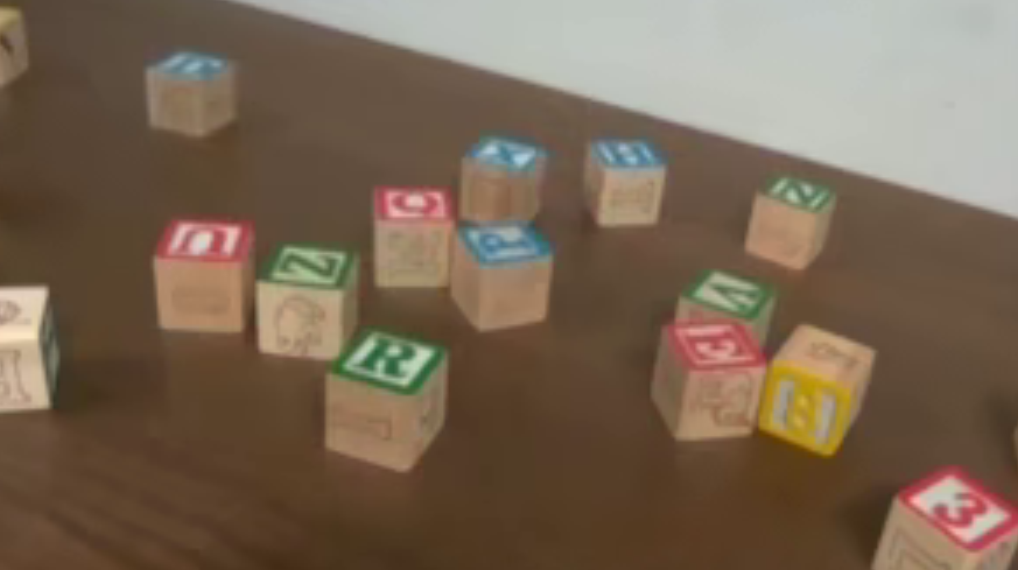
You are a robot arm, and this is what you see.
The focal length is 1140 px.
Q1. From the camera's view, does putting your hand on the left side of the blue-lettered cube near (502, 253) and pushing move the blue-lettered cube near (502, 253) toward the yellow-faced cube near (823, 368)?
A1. Yes.

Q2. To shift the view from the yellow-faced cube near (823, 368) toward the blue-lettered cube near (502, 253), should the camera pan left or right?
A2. Left.

